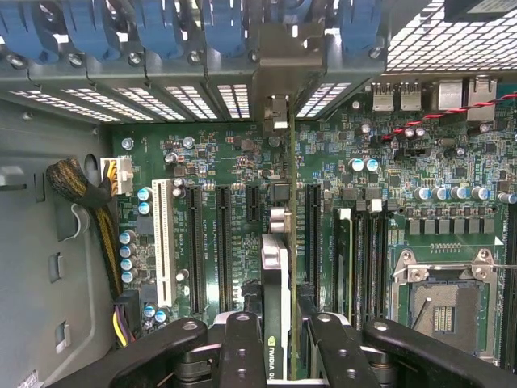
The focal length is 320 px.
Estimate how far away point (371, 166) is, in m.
0.22
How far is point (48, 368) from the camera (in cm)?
15.9
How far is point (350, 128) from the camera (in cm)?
21.8
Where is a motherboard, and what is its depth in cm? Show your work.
Position in the image: (402, 224)
Opposite edges: (118, 209), (510, 233)
Size in the image = √((510 − 118)² + (233 − 209)²) = 393 px
Physical size ≈ 27.8 cm
Depth = focal length × physical size / size in the image = 320 × 27.8 / 393 = 22.6 cm
